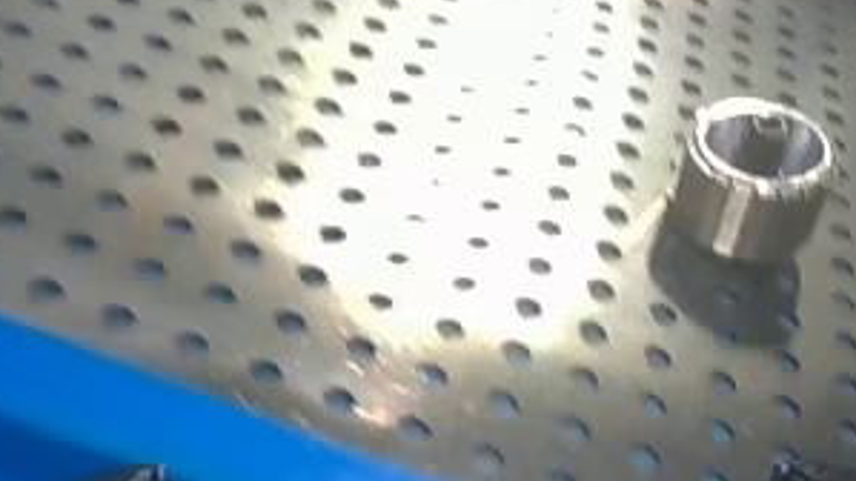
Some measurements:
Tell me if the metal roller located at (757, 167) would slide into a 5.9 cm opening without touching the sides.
yep
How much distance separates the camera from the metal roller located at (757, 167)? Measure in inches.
11.3 in
